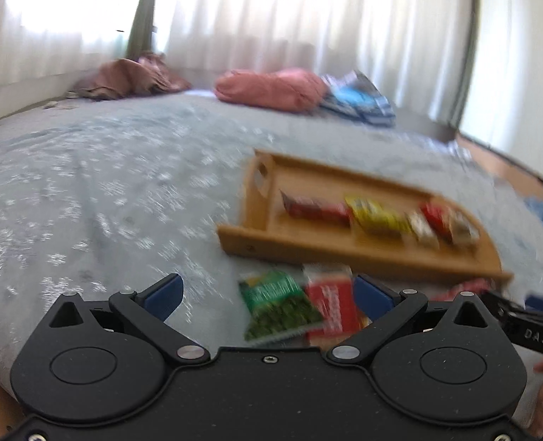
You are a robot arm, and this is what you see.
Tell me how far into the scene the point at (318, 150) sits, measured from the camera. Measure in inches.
23.4 inches

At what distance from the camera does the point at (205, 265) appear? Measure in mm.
209 millimeters

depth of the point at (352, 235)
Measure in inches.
11.4 inches

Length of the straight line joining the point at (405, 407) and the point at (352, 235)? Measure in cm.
25.9 centimeters

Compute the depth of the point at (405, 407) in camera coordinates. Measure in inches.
1.5 inches

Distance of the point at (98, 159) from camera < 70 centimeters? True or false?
true

